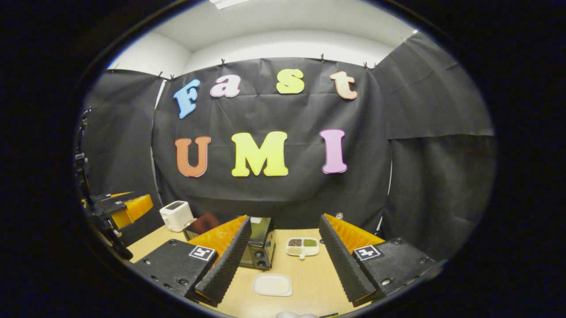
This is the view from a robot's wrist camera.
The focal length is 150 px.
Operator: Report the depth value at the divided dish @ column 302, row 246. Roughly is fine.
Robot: approximately 58 cm
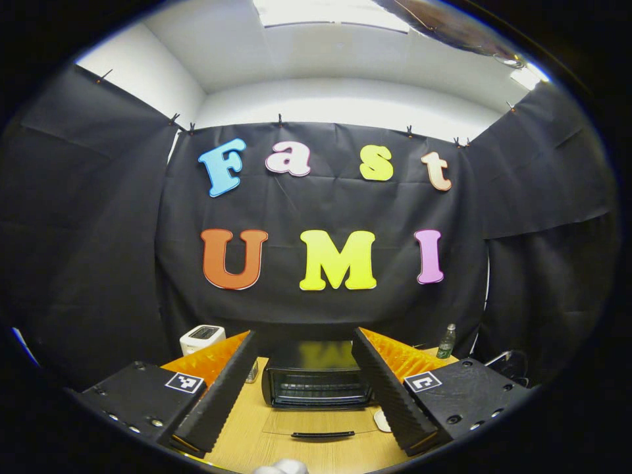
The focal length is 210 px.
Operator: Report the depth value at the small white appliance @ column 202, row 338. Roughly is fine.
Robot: approximately 53 cm
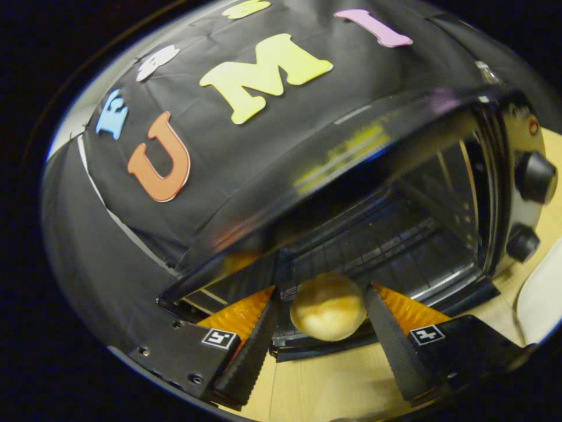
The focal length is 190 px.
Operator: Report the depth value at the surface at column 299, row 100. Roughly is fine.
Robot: approximately 43 cm
